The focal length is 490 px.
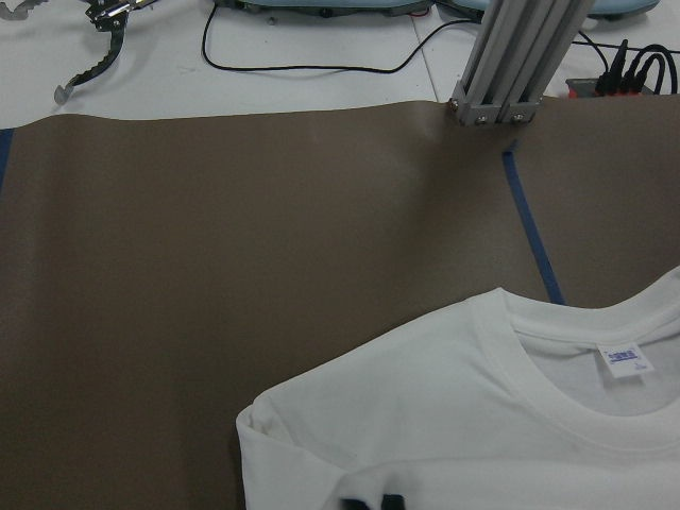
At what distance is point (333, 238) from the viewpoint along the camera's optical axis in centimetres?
36.3

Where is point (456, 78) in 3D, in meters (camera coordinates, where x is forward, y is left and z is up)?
(0.599, -0.140, 0.218)

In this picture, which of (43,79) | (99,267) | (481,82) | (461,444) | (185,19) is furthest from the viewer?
(185,19)

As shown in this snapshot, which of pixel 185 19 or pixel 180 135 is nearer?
pixel 180 135

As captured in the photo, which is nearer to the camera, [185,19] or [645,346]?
[645,346]

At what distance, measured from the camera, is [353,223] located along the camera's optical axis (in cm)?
37.1

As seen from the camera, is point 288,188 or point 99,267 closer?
point 99,267

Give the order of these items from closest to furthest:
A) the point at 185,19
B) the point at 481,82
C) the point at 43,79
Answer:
the point at 481,82
the point at 43,79
the point at 185,19

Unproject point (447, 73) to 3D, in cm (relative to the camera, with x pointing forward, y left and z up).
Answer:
(60.3, -13.1, 22.5)

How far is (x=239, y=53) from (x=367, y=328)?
41.6 centimetres

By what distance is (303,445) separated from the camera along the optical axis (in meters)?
0.293

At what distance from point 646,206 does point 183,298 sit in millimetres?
366

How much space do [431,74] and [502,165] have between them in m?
0.243

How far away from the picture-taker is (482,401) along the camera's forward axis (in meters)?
0.315

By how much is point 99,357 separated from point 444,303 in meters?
0.229

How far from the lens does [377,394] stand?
1.018ft

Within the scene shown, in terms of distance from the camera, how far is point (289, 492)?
281mm

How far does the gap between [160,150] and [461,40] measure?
0.428 m

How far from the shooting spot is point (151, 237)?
13.89 inches

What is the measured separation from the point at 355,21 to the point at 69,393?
54.3cm

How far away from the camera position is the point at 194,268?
34.4 cm

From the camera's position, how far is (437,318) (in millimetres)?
338

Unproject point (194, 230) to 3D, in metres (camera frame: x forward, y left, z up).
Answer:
(0.358, 0.105, 0.020)
